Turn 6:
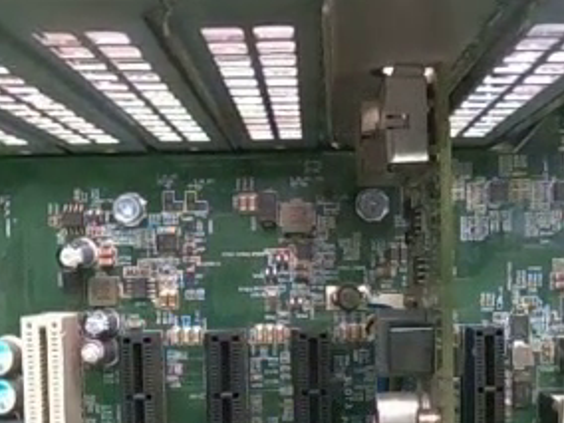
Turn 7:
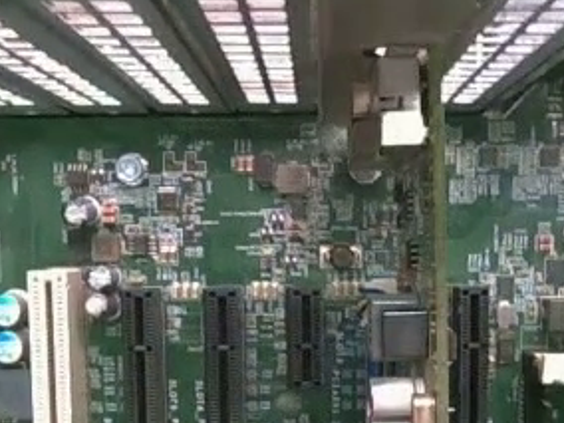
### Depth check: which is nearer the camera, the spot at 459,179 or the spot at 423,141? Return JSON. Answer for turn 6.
{"answer": "spot at 423,141"}

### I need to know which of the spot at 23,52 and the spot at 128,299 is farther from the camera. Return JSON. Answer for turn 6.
{"answer": "spot at 128,299"}

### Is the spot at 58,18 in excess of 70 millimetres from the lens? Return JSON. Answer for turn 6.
{"answer": true}

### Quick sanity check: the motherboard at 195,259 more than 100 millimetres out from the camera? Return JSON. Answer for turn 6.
{"answer": true}

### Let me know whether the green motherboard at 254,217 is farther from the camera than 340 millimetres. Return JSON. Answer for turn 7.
{"answer": false}

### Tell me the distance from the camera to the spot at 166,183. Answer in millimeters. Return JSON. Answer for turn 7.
{"answer_mm": 202}

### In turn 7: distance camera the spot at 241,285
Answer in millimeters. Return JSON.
{"answer_mm": 200}

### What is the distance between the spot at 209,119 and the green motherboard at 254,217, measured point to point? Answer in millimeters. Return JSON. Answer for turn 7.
{"answer_mm": 27}

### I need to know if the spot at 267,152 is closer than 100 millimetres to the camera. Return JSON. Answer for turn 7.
{"answer": false}

